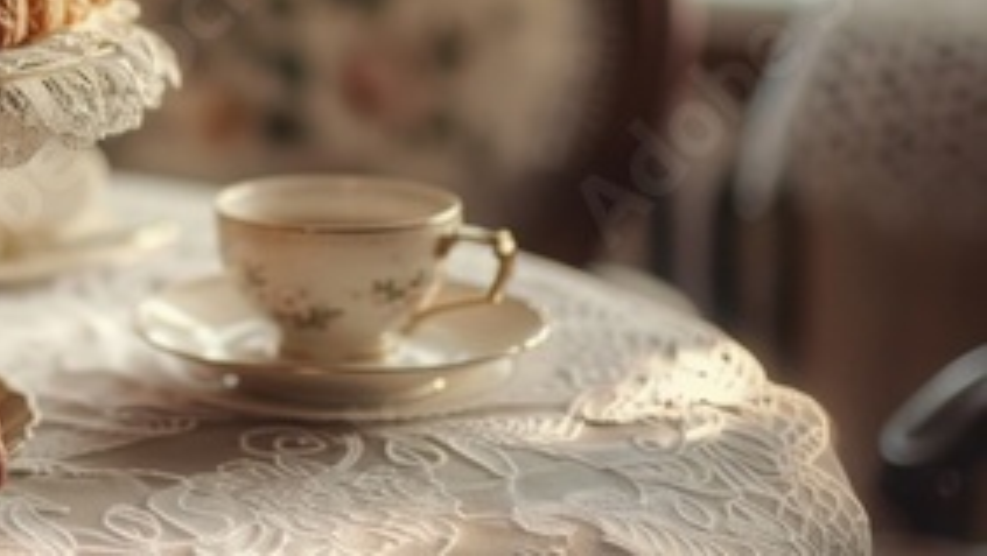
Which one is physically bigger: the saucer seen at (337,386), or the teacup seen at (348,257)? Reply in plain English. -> Looking at the saucer seen at (337,386) and the teacup seen at (348,257), the one that is larger in reality is the saucer.
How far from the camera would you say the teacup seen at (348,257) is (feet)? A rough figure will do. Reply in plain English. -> The teacup seen at (348,257) lies at roughly 5 ft from the camera.
